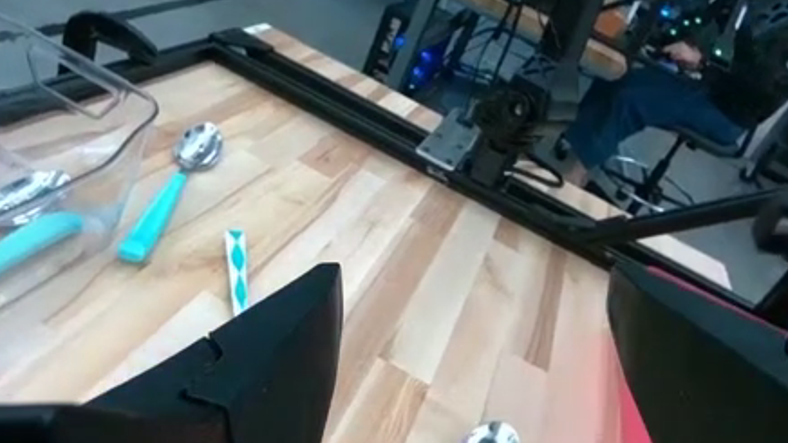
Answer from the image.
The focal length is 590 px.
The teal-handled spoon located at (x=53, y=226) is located 0.38 metres from the end effector's fingertips.
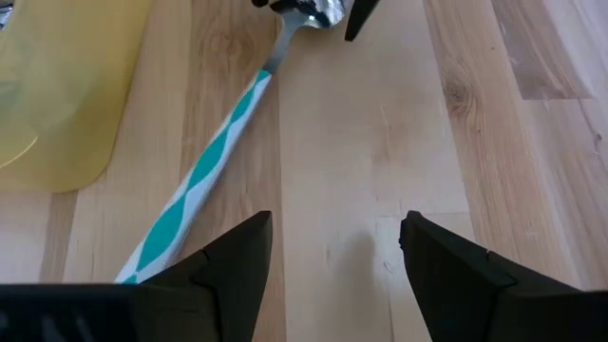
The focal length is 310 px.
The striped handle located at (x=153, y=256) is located 0.07 metres from the end effector's fingertips.
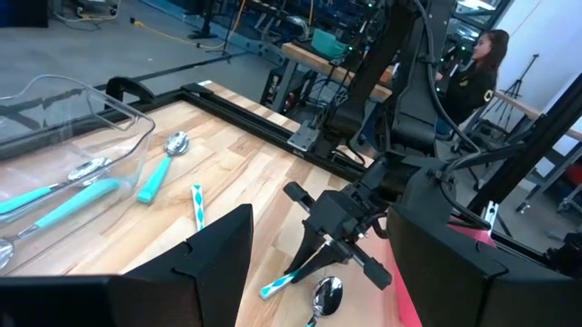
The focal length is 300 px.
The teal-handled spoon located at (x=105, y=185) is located 0.39 metres from the end effector's fingertips.
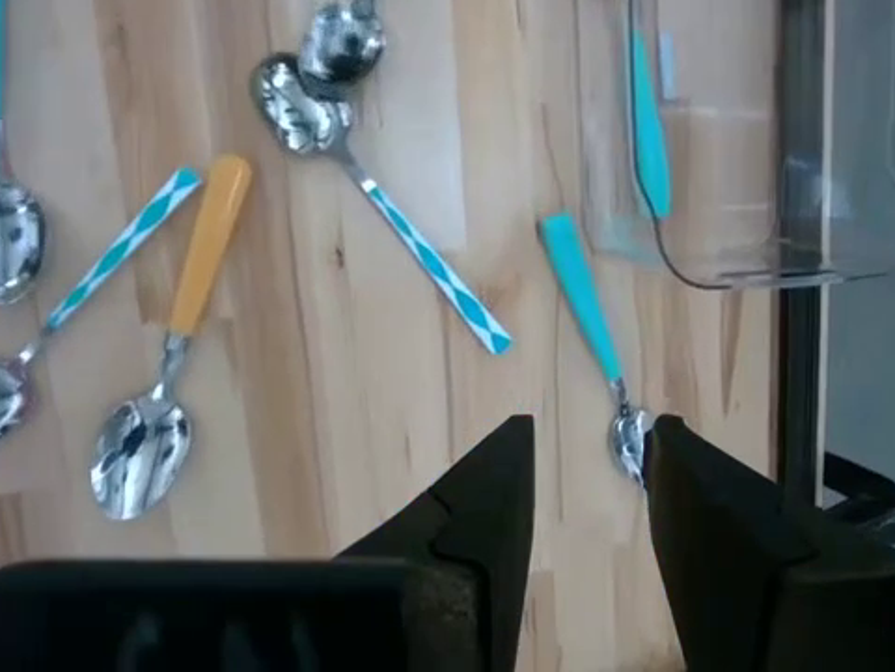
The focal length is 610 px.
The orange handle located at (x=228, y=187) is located 0.28 metres from the end effector's fingertips.
